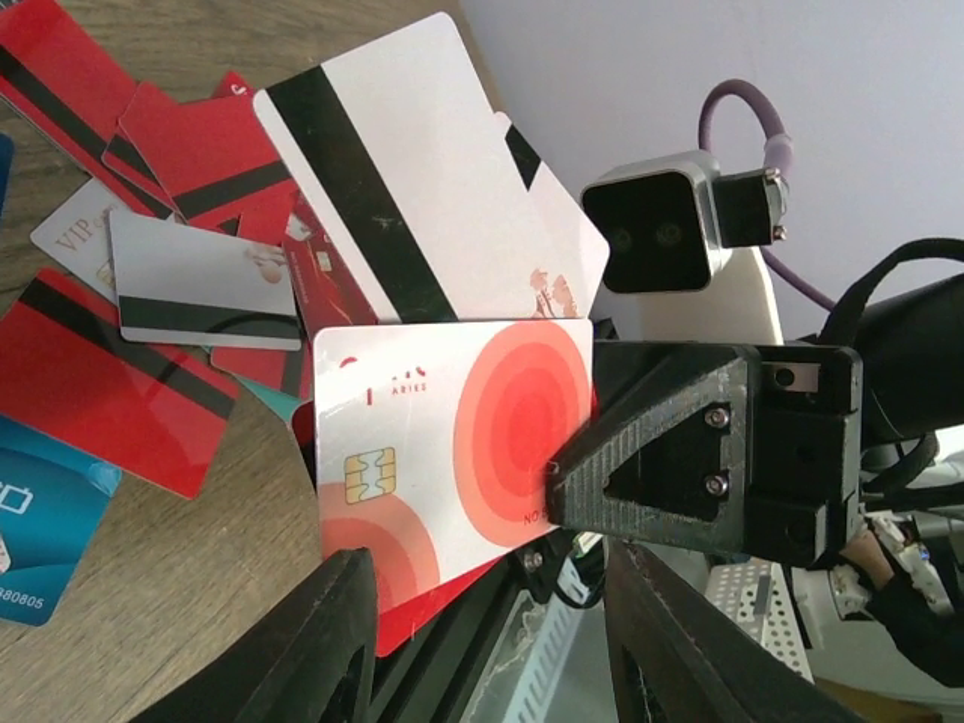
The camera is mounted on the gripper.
Would the red-circle card @ 443,422 need a longer hook than the red card @ 62,82 to pull it in to the camera?
(A) yes
(B) no
B
Would the camera flash's light be stronger by the time it reached the red-circle card @ 443,422 than at the red card @ 62,82?
(A) no
(B) yes
B
Shove the red-circle card @ 443,422 toward the red card @ 62,82: does it go left or right in this picture?
(A) left
(B) right
A
To close the gap between the red-circle card @ 443,422 and the red card @ 62,82 by moving only the red card @ 62,82, which way should the arm slide it in the image, right or left?
(A) left
(B) right
B
